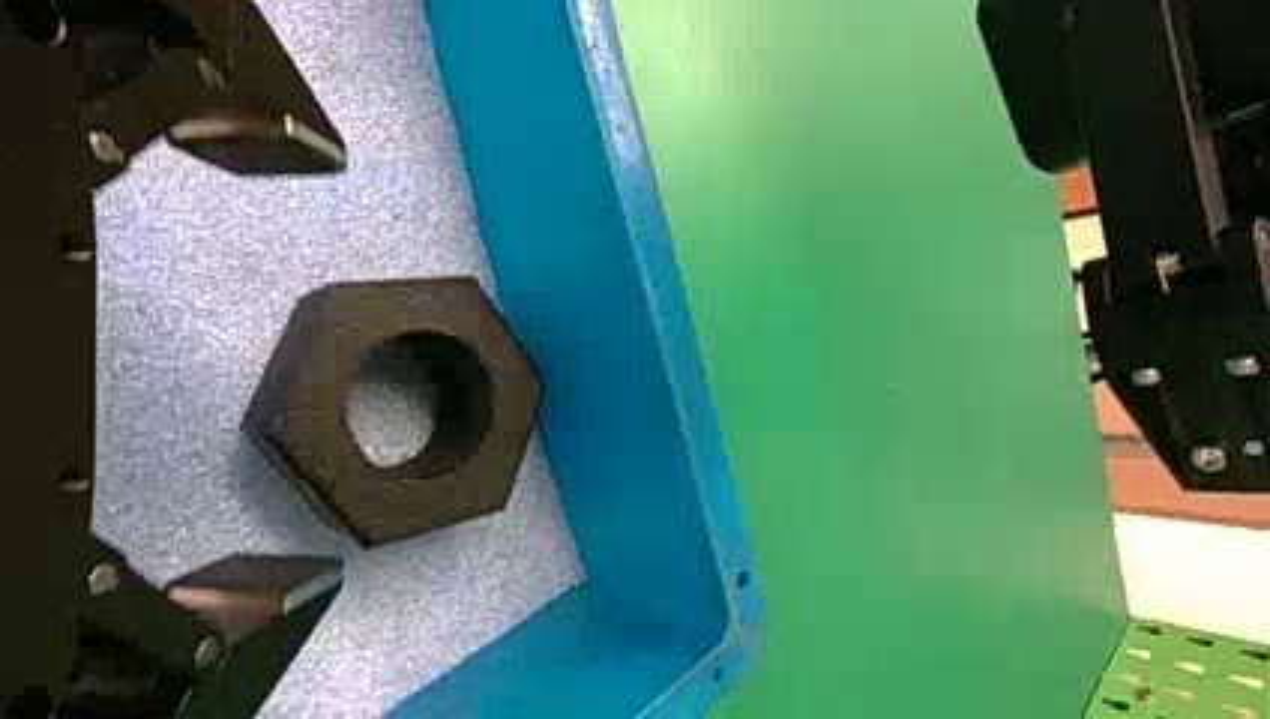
The blue bin at [636, 648] appears at a camera distance of 26.0 cm.
The real-world width of the hexagonal nut at [429, 316] is close to 9.6 cm.
The actual distance between the hexagonal nut at [429, 316] and the blue bin at [636, 648] is close to 15.4 cm.
The hexagonal nut at [429, 316] is at a depth of 23.2 cm.
